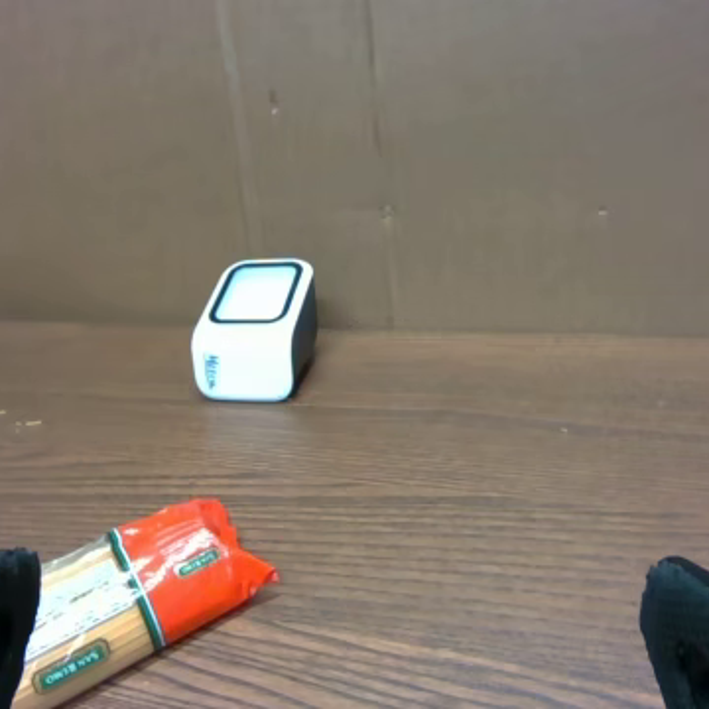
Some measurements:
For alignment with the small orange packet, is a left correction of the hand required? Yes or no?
yes
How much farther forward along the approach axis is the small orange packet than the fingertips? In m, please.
approximately 0.172m
